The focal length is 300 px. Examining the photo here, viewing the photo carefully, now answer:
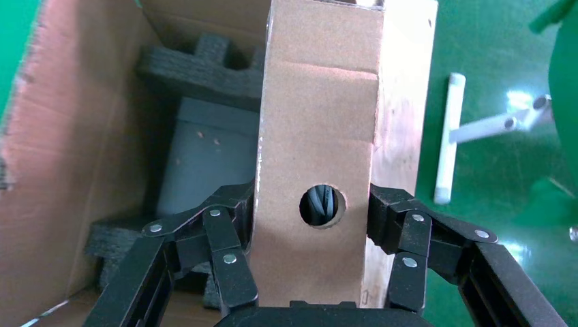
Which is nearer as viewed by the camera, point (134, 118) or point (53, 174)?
point (53, 174)

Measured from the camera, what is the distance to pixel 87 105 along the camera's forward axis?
357 mm

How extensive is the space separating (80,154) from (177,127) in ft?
0.556

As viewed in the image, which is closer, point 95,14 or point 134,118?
point 95,14

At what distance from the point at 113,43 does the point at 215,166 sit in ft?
0.753

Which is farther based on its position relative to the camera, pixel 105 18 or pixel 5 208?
pixel 105 18

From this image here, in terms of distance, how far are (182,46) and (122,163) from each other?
0.217 meters

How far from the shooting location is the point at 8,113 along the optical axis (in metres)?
0.255

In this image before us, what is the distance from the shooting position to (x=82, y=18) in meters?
0.326

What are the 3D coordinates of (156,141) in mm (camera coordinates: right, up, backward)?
(-238, 45, -524)

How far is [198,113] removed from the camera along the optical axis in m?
0.503

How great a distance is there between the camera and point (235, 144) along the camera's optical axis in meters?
0.518

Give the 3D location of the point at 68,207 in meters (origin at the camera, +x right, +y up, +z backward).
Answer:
(-0.265, -0.048, -0.350)

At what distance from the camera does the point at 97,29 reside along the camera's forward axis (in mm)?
350

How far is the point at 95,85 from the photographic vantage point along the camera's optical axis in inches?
14.35

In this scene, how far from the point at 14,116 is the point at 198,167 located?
268 millimetres

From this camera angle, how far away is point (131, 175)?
0.487 meters
